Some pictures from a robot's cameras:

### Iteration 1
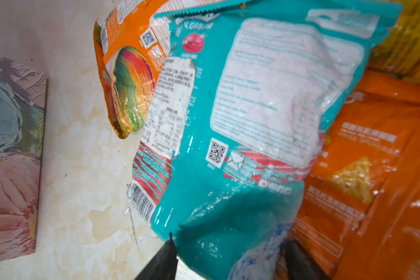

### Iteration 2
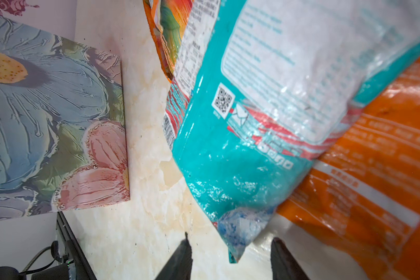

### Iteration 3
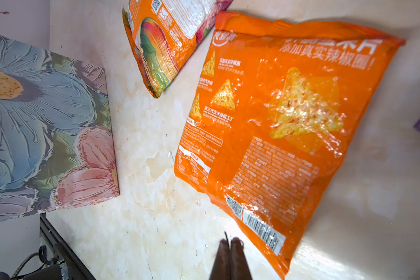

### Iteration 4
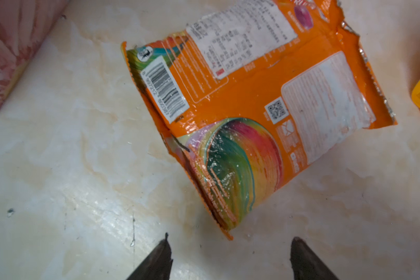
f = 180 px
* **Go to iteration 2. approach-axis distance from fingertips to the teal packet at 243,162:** 1 cm.
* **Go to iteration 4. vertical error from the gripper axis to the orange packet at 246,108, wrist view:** 6 cm up.
